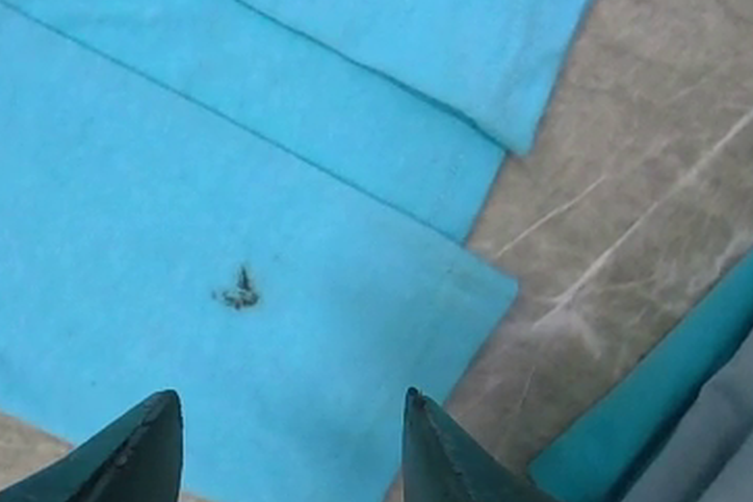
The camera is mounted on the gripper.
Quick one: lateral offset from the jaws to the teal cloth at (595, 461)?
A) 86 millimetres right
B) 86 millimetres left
A
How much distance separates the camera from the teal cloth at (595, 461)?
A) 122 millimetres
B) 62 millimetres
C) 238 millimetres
C
